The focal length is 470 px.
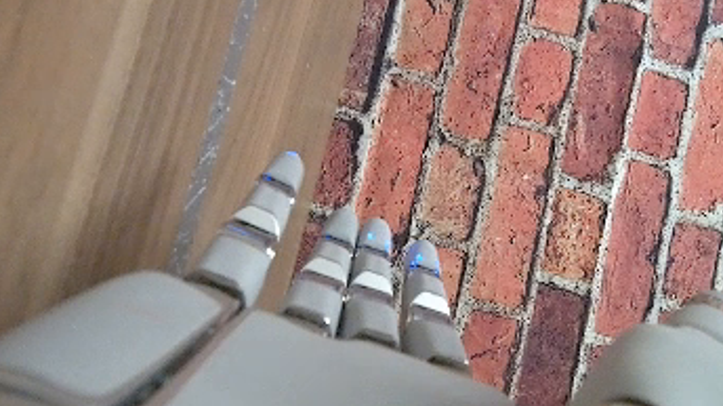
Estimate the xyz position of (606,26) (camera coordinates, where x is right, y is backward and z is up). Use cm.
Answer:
(26.8, -48.7, 17.7)

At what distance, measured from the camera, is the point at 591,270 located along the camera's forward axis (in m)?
0.460

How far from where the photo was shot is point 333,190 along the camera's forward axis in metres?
0.498

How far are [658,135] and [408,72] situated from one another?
27.8cm

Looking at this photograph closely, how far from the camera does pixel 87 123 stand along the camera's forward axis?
0.160 m

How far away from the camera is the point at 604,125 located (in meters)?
0.476

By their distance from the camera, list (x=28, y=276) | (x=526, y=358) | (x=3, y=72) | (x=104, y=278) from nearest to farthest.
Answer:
(x=3, y=72)
(x=28, y=276)
(x=104, y=278)
(x=526, y=358)

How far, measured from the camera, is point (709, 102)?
1.541 feet

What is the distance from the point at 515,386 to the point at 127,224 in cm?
39.7

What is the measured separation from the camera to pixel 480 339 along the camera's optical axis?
464 millimetres

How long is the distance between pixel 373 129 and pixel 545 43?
0.676 feet

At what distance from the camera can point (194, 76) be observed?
8.52 inches

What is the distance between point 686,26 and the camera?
480 millimetres

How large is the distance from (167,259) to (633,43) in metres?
0.496

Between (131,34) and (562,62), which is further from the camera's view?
(562,62)

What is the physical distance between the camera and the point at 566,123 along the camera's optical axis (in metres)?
0.482

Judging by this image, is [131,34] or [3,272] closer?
[3,272]

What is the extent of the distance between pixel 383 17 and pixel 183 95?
0.355 m

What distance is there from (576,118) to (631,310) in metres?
0.197

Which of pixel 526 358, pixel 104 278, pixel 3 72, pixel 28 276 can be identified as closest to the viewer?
pixel 3 72

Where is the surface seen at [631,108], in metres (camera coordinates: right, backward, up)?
(0.293, -0.475, 0.094)

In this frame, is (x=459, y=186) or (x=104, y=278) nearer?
(x=104, y=278)

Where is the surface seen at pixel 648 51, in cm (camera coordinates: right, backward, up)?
(31.4, -48.0, 15.2)
